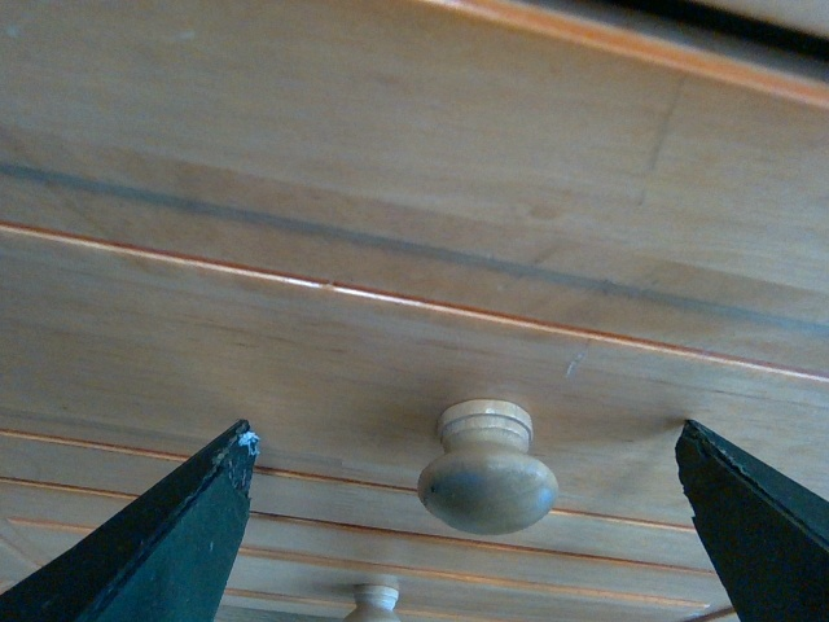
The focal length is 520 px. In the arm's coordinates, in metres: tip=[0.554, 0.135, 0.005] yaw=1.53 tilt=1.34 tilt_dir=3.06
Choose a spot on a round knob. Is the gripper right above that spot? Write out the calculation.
Round knob: at (488, 471)
Spot straight below the gripper: (456, 432)
Error right in the picture ~ 0.004 m
Error up in the picture ~ -0.013 m
Picture right, in the arm's axes = (cos(yaw), sin(yaw)) = (cos(1.53), sin(1.53)) = (0.041, 0.999)
Picture up, in the arm's axes = (-sin(yaw), cos(yaw)) = (-0.999, 0.041)
Move = error right * picture right + error up * picture up = 0.004 * (0.041, 0.999) + (-0.013) * (-0.999, 0.041) = (0.013, 0.003) m
Goal = tip + move = (0.554, 0.135) + (0.013, 0.003) = (0.567, 0.138) m
Distance to move = sqrt(0.013**2 + 0.003**2) = 0.013 m
Lined up (within 0.02 m)? 0.013 < 0.02, so yes
